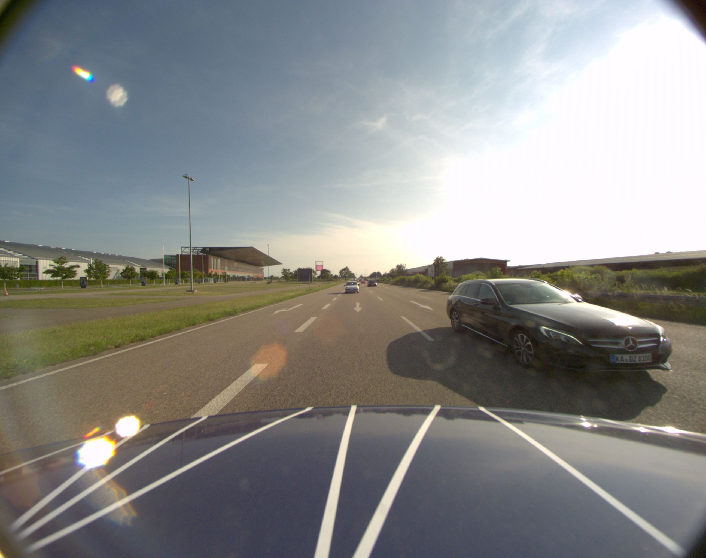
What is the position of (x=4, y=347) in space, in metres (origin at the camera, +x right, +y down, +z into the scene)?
(-9.93, 1.85, 7.03)

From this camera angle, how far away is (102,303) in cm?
2542

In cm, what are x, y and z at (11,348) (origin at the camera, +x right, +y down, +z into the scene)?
(-967, 189, 700)

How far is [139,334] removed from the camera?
28.4 ft

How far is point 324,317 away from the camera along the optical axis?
11426mm

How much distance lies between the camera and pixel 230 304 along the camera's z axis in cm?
1900

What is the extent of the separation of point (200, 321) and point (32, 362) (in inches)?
187

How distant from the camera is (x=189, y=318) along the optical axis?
11.7 metres

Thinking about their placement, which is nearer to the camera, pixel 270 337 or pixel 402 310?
pixel 270 337

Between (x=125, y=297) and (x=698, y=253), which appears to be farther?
(x=698, y=253)

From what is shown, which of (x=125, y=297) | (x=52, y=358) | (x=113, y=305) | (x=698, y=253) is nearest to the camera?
(x=52, y=358)

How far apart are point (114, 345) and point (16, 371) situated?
175cm

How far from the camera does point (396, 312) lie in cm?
1200

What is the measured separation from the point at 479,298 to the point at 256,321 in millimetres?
8603

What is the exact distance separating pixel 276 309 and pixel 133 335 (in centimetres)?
734

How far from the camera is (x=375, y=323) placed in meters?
9.36

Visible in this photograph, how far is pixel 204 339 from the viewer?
7507mm

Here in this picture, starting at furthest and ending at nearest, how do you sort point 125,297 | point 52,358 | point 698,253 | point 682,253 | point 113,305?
point 682,253, point 698,253, point 125,297, point 113,305, point 52,358

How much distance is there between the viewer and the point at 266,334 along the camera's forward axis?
8060 mm

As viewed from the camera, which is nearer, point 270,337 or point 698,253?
point 270,337

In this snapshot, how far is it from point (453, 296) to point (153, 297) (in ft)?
129

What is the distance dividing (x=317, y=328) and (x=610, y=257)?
103m

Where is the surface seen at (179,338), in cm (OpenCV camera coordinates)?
(-552, 179, 783)
